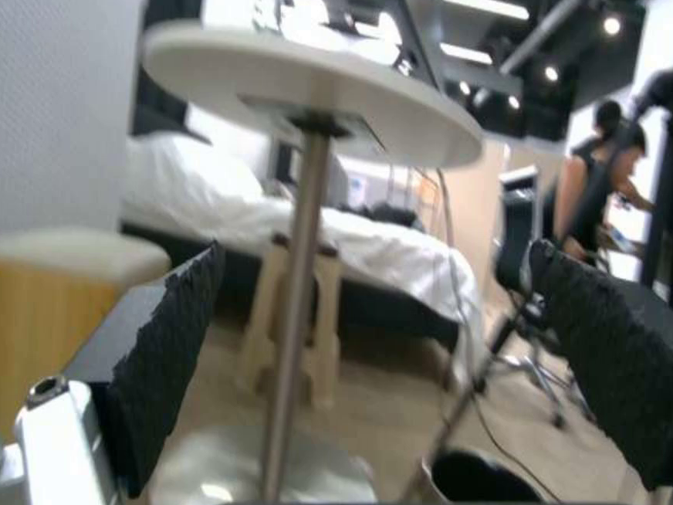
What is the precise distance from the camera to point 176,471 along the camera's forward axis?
919mm

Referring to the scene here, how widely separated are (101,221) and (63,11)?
443 millimetres

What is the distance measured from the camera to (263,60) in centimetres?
54.6

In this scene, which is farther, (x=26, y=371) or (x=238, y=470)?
(x=238, y=470)

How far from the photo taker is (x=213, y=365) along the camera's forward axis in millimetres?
1525

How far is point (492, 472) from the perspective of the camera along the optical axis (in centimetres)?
68.3

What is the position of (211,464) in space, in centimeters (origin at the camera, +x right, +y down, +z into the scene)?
(-32.4, 41.2, 97.0)

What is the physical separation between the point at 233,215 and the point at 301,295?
4.031 ft

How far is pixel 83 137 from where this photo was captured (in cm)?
106.2

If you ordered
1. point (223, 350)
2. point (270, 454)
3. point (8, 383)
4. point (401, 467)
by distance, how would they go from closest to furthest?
point (8, 383), point (270, 454), point (401, 467), point (223, 350)

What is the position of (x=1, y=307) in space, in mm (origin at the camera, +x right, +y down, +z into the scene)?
(-540, 67, 615)

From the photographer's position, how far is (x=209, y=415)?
1198 millimetres

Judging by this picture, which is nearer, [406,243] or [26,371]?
[26,371]

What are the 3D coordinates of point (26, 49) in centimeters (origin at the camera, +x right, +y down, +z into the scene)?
(-70.9, -34.8, 87.4)

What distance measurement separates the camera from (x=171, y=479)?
35.09 inches

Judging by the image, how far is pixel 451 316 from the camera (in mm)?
1888

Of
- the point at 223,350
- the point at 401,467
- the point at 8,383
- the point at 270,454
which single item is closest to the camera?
the point at 8,383

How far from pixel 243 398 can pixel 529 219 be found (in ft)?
5.102

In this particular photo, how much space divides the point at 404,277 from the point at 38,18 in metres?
1.519

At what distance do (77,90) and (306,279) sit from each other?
743 mm

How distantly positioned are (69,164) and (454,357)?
1.627 metres

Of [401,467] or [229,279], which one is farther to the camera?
[229,279]

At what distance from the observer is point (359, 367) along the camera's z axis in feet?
6.325
